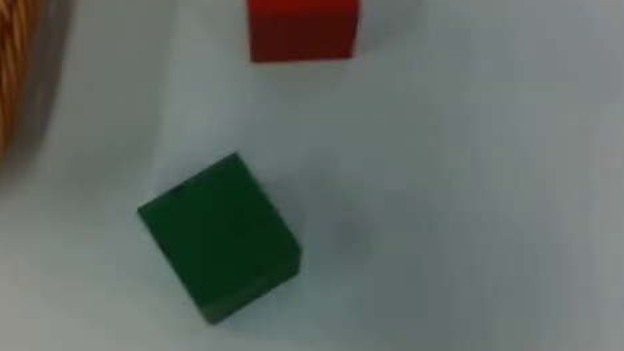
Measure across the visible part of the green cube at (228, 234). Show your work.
True span ≈ 4.8 cm
Endpoints: (174, 269), (274, 206)
Span in the image = √((274 − 174)² + (269 − 206)²) = 118 px
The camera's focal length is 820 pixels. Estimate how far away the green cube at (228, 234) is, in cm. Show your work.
Distance from the camera = focal length × true span / span in the image = 820 × 4.8 / 118 = 33.4 cm
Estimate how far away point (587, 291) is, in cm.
37.4
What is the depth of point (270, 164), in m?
0.387
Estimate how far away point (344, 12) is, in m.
0.355
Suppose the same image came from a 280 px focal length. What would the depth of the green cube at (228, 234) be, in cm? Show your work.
Distance from the camera = focal length × true span / span in the image = 280 × 4.8 / 118 = 11.4 cm
